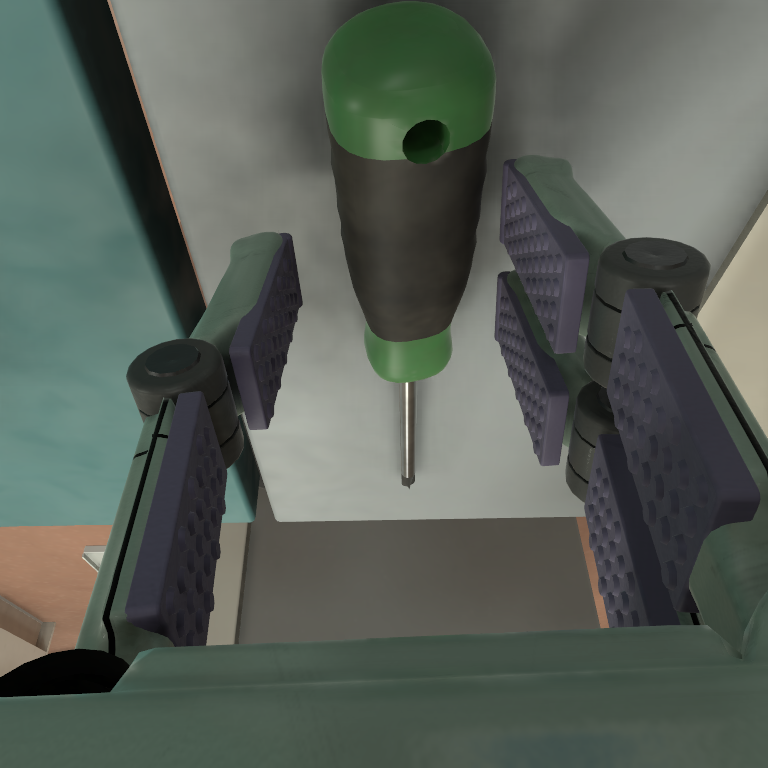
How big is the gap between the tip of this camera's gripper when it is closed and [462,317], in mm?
71

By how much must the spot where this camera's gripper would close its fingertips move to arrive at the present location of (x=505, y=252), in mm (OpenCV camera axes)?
(31, -20, 46)

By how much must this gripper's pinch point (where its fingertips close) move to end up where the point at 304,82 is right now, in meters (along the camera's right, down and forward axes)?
(-0.021, -0.048, 0.005)

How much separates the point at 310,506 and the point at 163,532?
243mm

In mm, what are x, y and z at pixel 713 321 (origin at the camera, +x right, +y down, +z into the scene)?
(106, -20, 197)

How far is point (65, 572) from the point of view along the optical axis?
266.3cm

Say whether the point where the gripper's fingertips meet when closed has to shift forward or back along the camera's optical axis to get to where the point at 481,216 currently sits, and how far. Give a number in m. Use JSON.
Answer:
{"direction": "forward", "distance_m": 0.035}

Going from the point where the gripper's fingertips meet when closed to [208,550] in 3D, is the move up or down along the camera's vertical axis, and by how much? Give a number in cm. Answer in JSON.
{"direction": "down", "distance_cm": 4.1}

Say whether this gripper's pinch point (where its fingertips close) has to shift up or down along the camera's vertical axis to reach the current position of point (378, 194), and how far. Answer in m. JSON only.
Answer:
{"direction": "up", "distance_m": 0.019}

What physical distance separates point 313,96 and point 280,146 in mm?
15

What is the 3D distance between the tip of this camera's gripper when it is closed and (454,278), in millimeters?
23

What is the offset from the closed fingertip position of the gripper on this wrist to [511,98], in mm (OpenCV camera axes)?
(25, -46, 9)

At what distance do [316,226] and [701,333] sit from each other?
0.363ft

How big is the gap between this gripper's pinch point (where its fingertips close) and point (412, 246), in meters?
0.013

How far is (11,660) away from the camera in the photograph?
286.6 cm

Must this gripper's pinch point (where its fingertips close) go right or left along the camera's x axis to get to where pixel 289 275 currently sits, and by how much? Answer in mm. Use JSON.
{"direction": "left", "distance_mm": 24}

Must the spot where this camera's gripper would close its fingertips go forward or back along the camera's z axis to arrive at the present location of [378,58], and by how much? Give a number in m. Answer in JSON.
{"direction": "back", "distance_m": 0.025}

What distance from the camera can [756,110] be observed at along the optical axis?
5.58 inches

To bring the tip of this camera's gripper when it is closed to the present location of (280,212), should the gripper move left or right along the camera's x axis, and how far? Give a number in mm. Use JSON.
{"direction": "left", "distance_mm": 31}

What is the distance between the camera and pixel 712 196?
161mm
